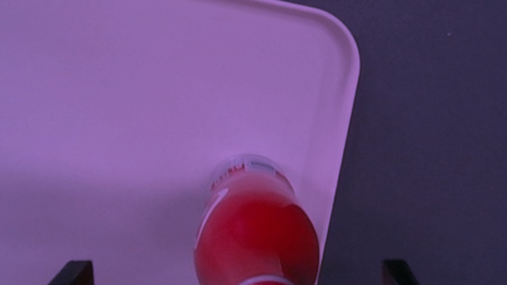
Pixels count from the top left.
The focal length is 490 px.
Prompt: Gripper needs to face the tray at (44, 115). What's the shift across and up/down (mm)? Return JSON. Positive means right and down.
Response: {"right_mm": -121, "down_mm": -28}

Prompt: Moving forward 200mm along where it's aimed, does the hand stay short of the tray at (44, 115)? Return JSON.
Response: {"value": false}

